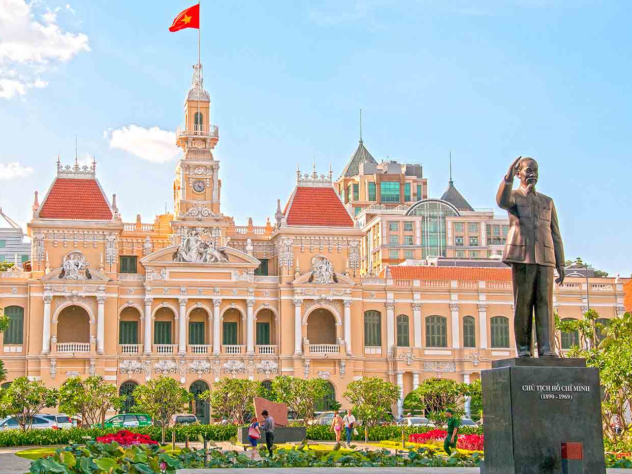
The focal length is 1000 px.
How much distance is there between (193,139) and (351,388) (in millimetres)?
19332

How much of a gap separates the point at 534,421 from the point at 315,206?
4652 centimetres

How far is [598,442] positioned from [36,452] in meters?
22.2

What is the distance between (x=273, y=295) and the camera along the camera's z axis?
193 feet

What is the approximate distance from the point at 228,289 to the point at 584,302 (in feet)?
72.2

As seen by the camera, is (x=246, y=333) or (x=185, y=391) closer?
(x=185, y=391)

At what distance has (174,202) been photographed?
6381cm

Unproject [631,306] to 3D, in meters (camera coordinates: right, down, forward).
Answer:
(20.47, 4.48, 64.81)

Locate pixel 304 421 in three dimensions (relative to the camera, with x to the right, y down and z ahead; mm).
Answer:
(-536, 8637, 46812)

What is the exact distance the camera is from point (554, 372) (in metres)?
15.4

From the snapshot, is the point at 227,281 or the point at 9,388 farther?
the point at 227,281

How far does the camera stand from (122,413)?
53.7m

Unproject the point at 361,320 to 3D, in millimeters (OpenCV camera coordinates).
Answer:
(2699, 4947, 59344)

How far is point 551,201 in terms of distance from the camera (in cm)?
1680

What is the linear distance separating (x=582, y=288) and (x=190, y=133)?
26.0m

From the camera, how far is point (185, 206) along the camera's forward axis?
5825 centimetres

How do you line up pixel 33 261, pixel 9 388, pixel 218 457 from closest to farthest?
pixel 218 457
pixel 9 388
pixel 33 261

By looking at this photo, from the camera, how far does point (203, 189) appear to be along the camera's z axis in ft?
193

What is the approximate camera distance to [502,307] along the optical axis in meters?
61.2

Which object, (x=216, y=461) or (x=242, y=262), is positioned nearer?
(x=216, y=461)

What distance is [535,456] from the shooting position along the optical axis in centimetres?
1518

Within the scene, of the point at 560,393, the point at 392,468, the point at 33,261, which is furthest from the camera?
the point at 33,261

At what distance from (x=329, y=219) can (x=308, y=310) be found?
594cm
